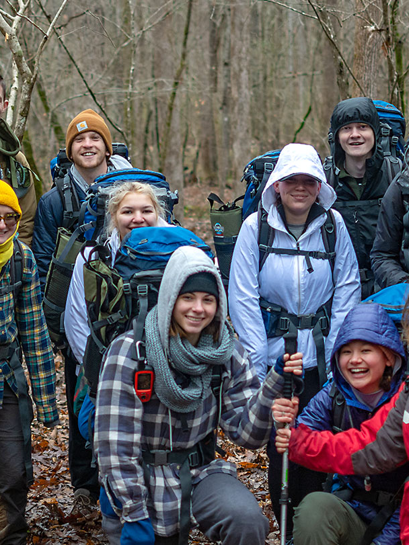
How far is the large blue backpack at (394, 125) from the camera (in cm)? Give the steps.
Edges: (374, 99), (402, 157)
Real size: about 41.6 cm
Size in the image = sqrt((402 - 374)^2 + (157 - 99)^2) = 64 px
Focal length: about 730 px
Depth = focal length * real size / size in the image = 730 * 41.6 / 64 = 474.5 cm
